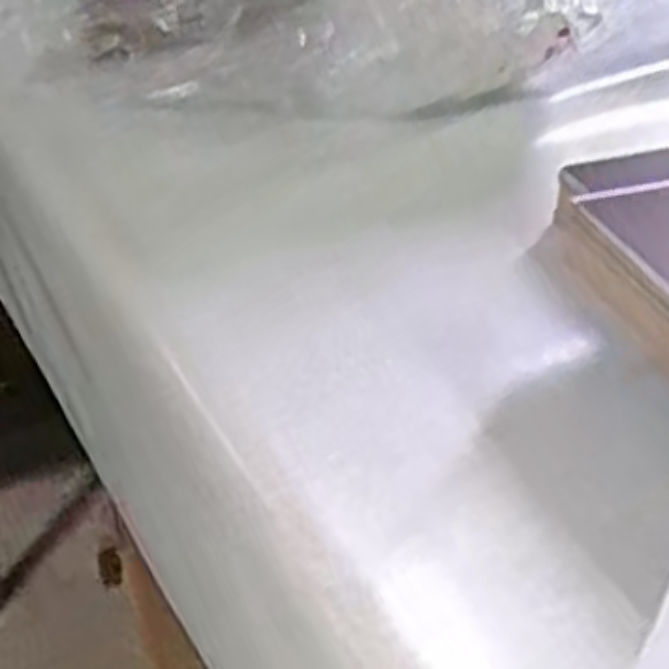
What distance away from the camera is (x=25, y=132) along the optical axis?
2.520 feet

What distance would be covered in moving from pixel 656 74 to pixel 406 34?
190 mm

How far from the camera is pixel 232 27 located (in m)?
0.701

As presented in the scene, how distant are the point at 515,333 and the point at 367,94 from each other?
0.212m

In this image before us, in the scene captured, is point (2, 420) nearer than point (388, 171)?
No

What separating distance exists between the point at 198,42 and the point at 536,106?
21.8 cm

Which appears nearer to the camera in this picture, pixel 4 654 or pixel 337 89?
pixel 337 89

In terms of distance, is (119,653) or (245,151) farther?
(119,653)

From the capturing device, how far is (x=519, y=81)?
2.400ft

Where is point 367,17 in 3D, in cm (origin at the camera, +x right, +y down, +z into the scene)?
(1.9, -18.5, 69.7)

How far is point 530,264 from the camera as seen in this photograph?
0.638m

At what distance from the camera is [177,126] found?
742mm

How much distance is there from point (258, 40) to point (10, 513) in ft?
2.774

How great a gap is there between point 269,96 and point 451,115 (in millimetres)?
113

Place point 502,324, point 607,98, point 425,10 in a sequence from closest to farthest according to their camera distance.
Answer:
point 502,324 < point 425,10 < point 607,98

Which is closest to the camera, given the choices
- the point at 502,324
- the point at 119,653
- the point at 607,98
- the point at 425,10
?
the point at 502,324

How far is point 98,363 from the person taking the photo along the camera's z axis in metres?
0.743

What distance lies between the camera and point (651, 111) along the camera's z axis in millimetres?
763

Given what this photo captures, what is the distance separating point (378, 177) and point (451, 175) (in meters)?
0.044

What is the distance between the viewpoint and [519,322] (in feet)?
1.960

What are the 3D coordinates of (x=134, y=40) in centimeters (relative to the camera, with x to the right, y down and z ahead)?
(-12.6, -18.5, 75.8)

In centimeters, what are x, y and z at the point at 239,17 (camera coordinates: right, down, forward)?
(-5.5, -18.4, 69.7)

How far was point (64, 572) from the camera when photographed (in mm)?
1349
